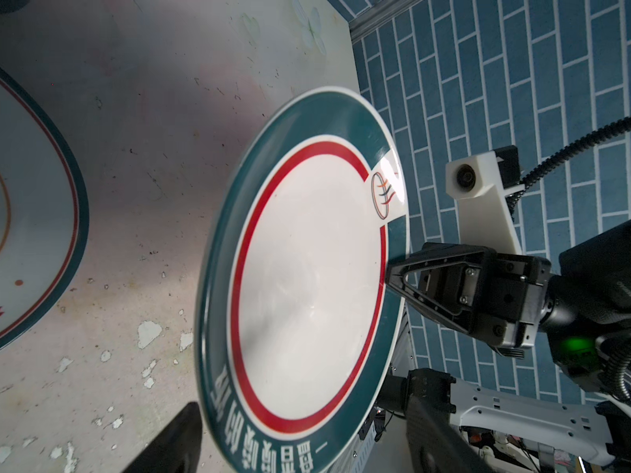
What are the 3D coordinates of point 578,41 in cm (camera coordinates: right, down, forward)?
(50.0, -34.5, 56.3)

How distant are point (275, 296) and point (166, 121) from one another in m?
0.228

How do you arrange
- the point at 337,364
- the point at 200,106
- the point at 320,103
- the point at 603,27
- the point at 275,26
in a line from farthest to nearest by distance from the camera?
the point at 603,27 > the point at 275,26 > the point at 200,106 > the point at 337,364 > the point at 320,103

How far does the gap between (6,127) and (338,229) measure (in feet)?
0.711

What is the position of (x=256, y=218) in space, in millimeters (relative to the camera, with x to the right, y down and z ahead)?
(-21, -5, 93)

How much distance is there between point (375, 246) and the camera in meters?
0.186

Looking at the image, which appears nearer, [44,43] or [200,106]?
[44,43]

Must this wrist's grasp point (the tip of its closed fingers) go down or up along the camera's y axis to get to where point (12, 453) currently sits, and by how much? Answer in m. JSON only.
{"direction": "down", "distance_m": 0.061}

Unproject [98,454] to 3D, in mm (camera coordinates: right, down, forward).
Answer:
(-155, 145, 170)

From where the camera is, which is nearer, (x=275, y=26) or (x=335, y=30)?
(x=275, y=26)

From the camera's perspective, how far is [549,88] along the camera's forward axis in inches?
23.28

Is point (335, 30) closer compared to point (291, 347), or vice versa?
point (291, 347)

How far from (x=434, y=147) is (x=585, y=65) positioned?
10.86 inches

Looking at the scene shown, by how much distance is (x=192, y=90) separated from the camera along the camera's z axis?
28.4 cm

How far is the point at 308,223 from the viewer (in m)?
0.129

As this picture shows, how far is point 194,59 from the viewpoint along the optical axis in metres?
0.292

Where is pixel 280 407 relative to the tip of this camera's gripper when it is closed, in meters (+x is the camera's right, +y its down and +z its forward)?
(-0.011, 0.014, 0.025)

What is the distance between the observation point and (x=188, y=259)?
0.250m

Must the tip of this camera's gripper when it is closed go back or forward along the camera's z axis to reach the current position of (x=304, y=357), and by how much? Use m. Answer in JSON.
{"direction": "forward", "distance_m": 0.048}

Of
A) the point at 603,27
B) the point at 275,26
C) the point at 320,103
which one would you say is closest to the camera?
the point at 320,103

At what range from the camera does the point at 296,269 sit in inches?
4.85

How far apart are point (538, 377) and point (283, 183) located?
2.908 ft

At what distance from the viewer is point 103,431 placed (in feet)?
0.575

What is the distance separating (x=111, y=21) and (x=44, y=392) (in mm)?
271

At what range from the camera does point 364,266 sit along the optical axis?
0.590 feet

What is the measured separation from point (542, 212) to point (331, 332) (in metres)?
0.687

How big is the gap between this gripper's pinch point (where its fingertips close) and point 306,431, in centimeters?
5.4
